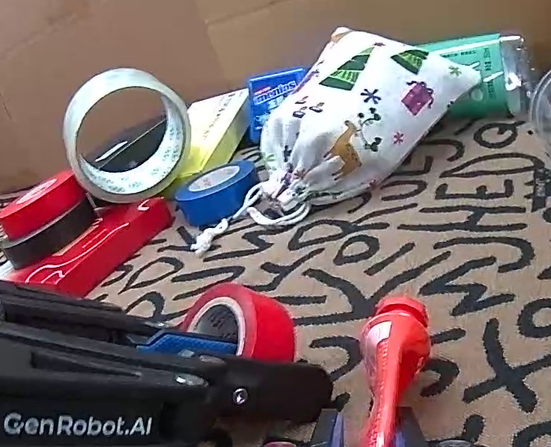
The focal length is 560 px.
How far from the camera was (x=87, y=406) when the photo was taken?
0.11 metres

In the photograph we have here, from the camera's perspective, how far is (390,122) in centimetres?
31.4

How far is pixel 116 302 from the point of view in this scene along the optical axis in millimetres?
311

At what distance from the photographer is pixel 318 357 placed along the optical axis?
209mm

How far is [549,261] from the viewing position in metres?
0.21

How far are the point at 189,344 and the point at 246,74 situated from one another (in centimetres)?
35.6

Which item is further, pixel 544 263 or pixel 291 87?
pixel 291 87

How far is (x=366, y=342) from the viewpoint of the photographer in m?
0.17

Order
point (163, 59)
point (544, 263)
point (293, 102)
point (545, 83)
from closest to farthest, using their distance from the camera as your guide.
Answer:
point (544, 263) < point (545, 83) < point (293, 102) < point (163, 59)

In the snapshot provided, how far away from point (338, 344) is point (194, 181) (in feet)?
0.70

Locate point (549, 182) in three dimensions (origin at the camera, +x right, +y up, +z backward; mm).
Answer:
(144, 25, -272)

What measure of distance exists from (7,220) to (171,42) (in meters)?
0.23

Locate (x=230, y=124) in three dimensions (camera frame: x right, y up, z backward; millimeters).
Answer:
(-37, 81, -451)

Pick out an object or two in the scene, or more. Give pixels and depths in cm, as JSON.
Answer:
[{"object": "red tube", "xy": [380, 440], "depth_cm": 11.2}]

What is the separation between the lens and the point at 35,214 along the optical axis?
380 millimetres

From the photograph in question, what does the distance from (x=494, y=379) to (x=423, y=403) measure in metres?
0.03

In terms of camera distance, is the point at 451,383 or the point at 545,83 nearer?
the point at 451,383

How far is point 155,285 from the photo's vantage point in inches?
12.21
